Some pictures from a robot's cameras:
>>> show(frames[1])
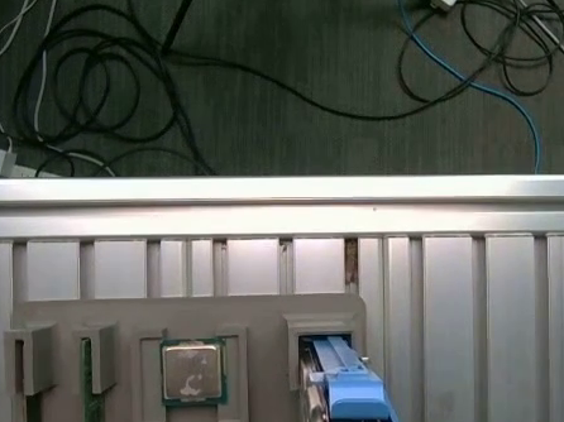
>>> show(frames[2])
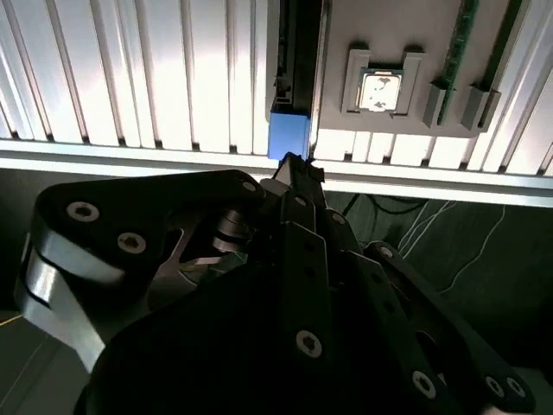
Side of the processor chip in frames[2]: right.
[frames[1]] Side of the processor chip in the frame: left.
